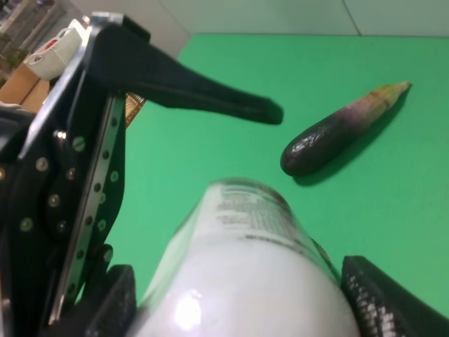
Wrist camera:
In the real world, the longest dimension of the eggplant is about 0.18m.
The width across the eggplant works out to 0.04m.
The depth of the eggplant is 0.49m.
